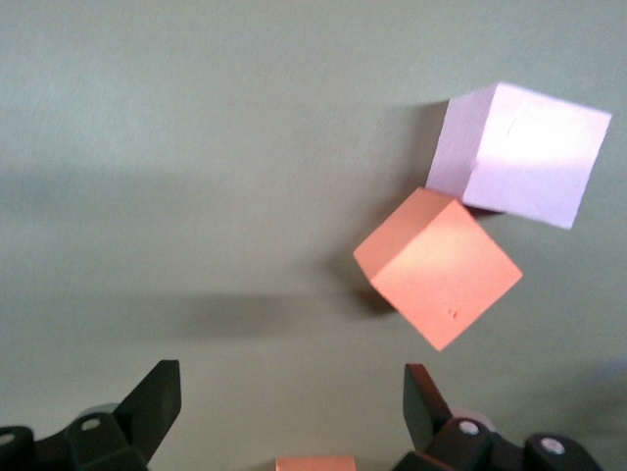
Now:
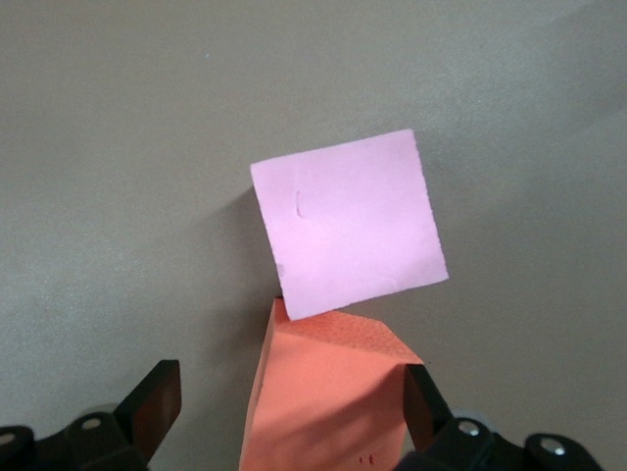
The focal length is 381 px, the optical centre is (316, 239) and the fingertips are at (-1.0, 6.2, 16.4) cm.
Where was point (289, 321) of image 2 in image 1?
[461, 201]
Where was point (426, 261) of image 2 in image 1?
[565, 209]
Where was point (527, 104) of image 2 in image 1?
out of view
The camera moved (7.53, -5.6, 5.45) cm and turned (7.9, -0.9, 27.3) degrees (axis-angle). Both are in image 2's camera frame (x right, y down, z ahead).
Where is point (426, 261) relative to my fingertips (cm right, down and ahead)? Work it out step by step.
In image 1: (565, 209)
Lens distortion: small
Corrected for the turn = (565, 209) rotated by (-7.9, 0.9, -27.3) degrees = (539, 149)
Shift in x = 539 - 426 = 113 px
Pixels from centre = 539 - 316 = 223 px
Depth = (focal length * move right - pixels from centre * move ahead) / shift = (381 * 7.53 - 223 * 5.45) / 113 = (2868.93 - 1215.35) / 113 = 1653.58 / 113 = 14.6 cm
Right of the camera = (x - centre x) * depth / focal length = (426 - 316) * 14.6 / 381 = 4.2 cm
Down from the camera = (y - centre y) * depth / focal length = (261 - 239) * 14.6 / 381 = 0.8 cm
Offset = (right, down, depth) - fingertips = (4.2, 0.8, 14.6) - (-1.0, 6.2, 16.4) = (5.2, -5.4, -1.8) cm
If I closed now, would that point be between the fingertips? no
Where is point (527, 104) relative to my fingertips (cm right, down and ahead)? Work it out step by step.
In image 1: out of view, so can't triangulate
Depth ≈ 20.8 cm
Right of the camera ≈ 11.7 cm
Down from the camera ≈ -7.5 cm
Offset = (right, down, depth) - fingertips = (11.7, -7.5, 20.8) - (-1.0, 6.2, 16.4) = (12.7, -13.7, 4.4) cm
If I closed now, would that point be between the fingertips? no
